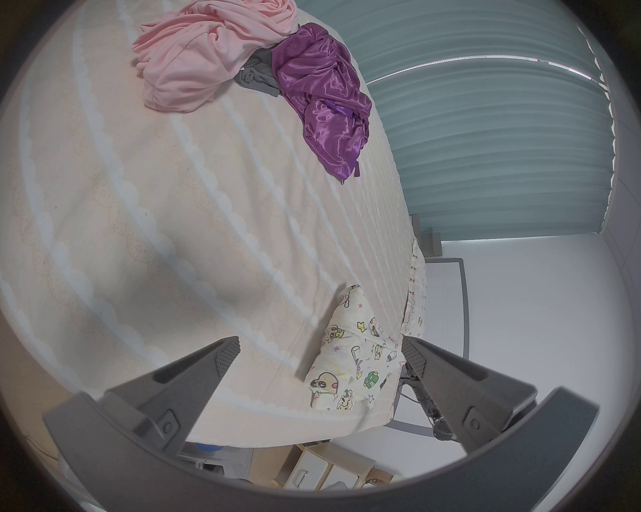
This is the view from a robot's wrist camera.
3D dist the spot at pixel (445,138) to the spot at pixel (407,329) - 1410 mm
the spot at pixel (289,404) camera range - 220 mm
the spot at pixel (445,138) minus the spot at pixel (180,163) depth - 851 mm
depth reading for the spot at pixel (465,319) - 1027 mm
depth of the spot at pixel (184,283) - 133 mm
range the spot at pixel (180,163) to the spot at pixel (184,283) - 116 mm
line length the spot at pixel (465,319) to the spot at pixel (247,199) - 1565 mm
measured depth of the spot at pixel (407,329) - 861 mm
